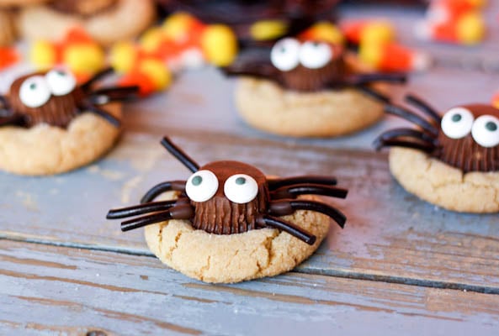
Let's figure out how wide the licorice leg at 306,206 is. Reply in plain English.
roughly 0.3 centimetres

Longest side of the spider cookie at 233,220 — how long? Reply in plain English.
Probably 8.3 centimetres.

